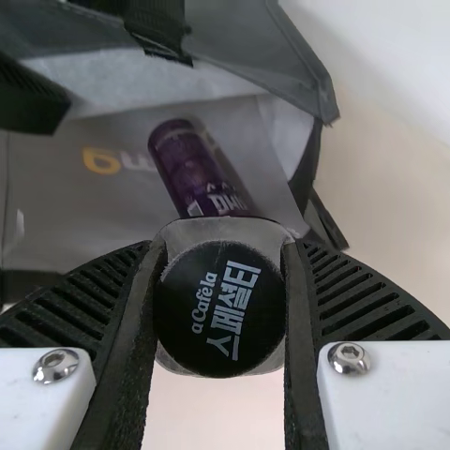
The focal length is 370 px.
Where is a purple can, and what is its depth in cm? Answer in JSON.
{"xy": [201, 191], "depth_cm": 32.0}
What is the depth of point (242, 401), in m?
0.323
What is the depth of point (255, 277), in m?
0.097
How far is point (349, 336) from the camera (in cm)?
7.6
